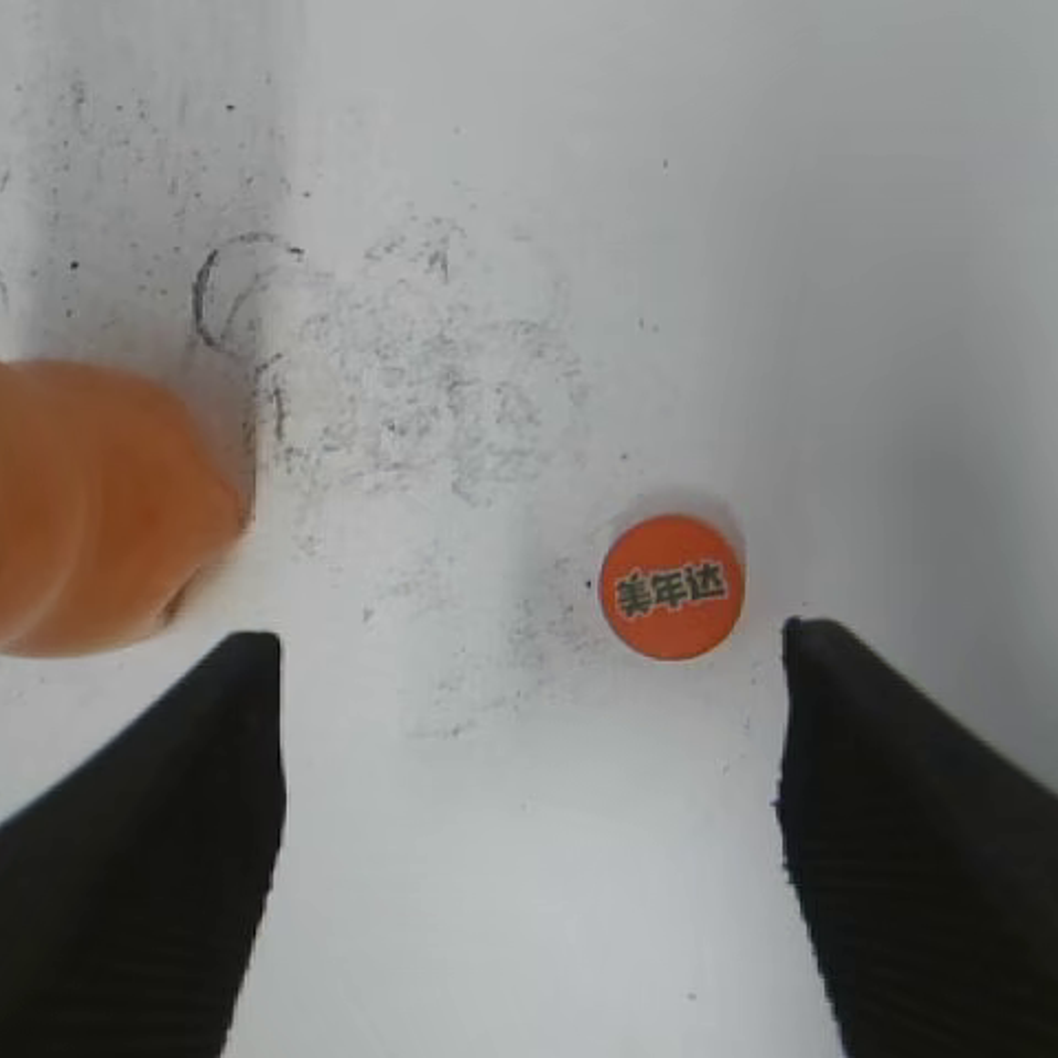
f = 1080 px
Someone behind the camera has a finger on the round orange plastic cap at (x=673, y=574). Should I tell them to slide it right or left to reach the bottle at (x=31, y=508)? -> left
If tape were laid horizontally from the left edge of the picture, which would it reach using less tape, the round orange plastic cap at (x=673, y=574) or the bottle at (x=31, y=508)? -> the bottle
